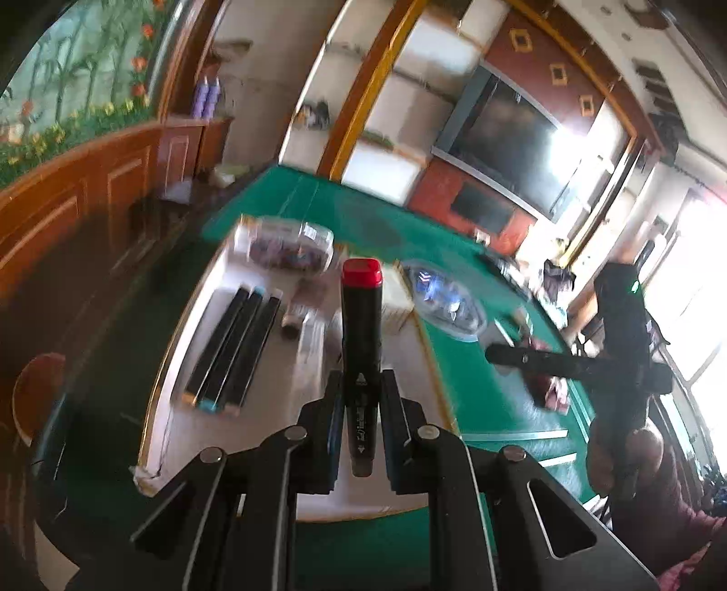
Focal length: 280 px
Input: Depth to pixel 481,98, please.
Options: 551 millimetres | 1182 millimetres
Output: 1182 millimetres
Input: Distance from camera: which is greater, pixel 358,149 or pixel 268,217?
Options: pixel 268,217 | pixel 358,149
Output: pixel 358,149
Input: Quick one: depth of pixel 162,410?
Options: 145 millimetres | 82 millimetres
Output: 145 millimetres
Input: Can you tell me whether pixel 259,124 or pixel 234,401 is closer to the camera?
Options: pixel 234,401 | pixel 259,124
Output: pixel 234,401
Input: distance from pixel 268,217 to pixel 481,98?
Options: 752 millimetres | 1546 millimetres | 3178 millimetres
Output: 1546 millimetres
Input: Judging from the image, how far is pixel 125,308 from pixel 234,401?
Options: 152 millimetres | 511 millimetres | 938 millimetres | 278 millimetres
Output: 152 millimetres
